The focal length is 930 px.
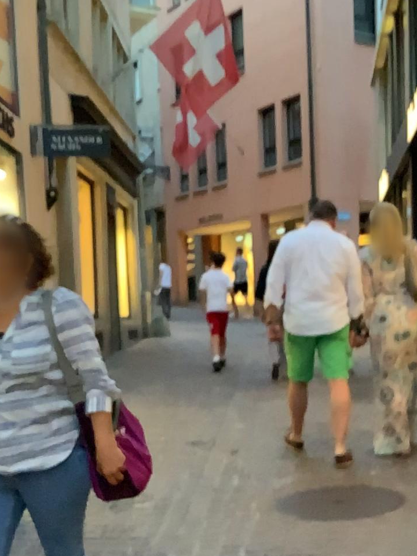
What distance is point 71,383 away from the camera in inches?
113

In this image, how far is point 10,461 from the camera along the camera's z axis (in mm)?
2855

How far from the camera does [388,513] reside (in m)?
4.77

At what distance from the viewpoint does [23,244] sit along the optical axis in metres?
2.89

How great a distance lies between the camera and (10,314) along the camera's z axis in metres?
2.91

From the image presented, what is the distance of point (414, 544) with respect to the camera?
423cm

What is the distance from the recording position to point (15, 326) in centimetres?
289

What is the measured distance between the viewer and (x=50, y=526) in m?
2.96
